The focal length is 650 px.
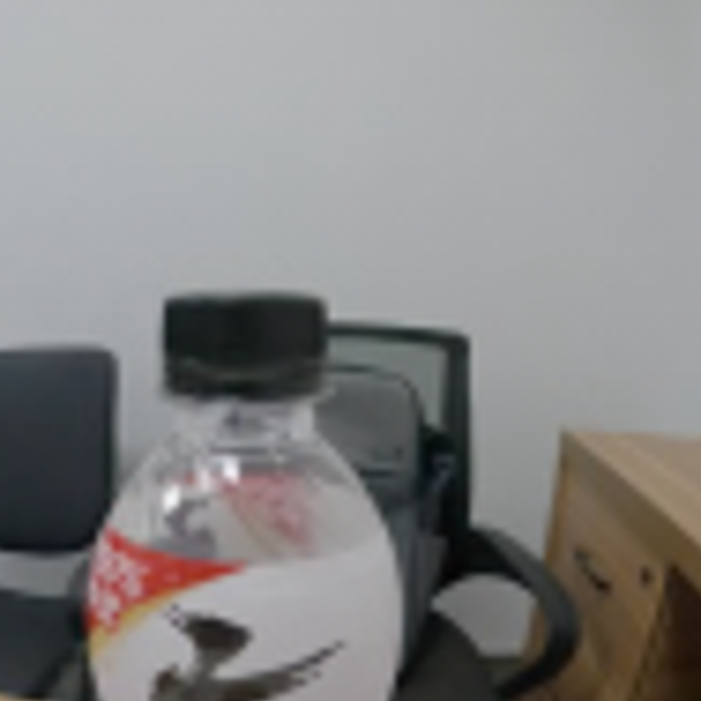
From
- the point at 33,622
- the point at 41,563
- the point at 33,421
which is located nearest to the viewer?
the point at 33,622

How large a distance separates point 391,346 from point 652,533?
1.630 ft

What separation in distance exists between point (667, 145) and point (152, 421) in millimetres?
1380

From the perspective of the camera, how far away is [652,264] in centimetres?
139.6

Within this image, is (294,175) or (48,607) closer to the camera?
(48,607)

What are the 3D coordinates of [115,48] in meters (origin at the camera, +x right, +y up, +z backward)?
(-0.494, 0.724, -1.318)

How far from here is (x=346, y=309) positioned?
1387mm

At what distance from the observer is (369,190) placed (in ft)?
4.49

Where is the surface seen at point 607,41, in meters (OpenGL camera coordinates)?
(0.639, 0.776, -1.348)

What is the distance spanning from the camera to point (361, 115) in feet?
4.44

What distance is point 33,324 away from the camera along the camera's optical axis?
1.36 metres

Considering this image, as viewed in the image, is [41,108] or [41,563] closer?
[41,108]

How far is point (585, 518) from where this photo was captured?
89.4 cm

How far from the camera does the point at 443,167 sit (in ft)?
4.49

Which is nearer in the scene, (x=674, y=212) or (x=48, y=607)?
(x=48, y=607)

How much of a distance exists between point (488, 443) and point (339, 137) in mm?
733

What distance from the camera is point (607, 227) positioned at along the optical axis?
138.8 cm

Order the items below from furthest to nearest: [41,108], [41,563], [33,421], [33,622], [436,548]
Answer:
[41,563], [41,108], [33,421], [33,622], [436,548]

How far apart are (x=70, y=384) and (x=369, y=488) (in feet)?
1.98

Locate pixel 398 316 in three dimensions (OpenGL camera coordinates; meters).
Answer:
(0.104, 0.075, -1.392)

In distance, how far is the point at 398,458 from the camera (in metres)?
0.88

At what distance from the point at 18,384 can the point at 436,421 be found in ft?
2.48

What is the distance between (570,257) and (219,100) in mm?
824
